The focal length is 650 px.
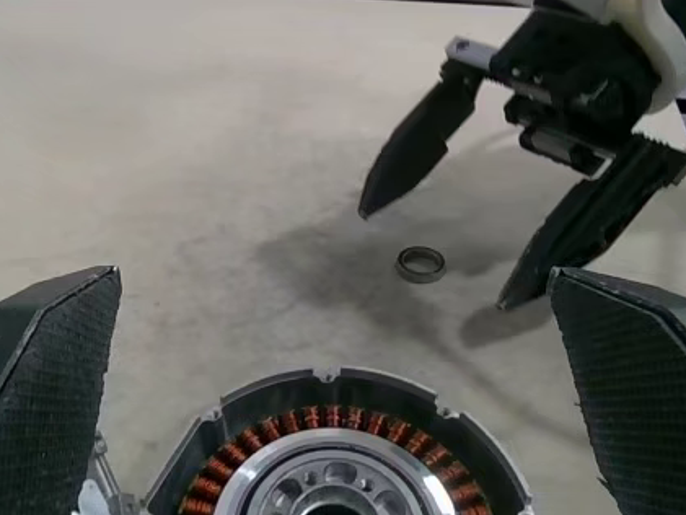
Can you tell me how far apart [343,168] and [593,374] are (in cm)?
24.7

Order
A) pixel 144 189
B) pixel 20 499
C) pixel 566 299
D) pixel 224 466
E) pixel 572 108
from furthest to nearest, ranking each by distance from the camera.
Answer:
pixel 144 189, pixel 572 108, pixel 224 466, pixel 566 299, pixel 20 499

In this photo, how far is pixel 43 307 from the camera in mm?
75

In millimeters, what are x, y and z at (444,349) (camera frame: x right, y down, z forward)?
(35, 32, 233)

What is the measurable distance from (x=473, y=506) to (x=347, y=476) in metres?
0.029

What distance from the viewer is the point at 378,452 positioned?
16.1 cm

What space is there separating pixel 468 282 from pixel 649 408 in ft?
0.599

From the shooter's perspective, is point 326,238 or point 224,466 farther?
point 326,238

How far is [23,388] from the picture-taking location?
6.7 cm

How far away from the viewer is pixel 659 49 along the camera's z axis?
21.0 cm

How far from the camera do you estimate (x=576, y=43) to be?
219 mm

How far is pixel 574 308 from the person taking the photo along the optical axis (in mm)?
101

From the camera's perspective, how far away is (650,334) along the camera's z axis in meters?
0.081

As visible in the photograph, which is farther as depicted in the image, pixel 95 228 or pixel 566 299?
pixel 95 228

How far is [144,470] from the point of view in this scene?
186 mm

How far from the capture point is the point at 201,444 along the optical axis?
0.163 meters

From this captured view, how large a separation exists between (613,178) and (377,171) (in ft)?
0.308

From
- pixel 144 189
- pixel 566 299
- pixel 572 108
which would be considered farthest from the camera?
pixel 144 189

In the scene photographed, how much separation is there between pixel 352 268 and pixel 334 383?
94 mm

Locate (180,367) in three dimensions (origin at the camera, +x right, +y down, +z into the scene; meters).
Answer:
(-0.056, 0.038, 0.220)

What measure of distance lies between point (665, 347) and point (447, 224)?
216 mm

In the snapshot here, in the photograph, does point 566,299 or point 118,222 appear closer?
point 566,299

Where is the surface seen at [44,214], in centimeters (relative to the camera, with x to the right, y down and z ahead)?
(-14.0, -2.0, 29.0)
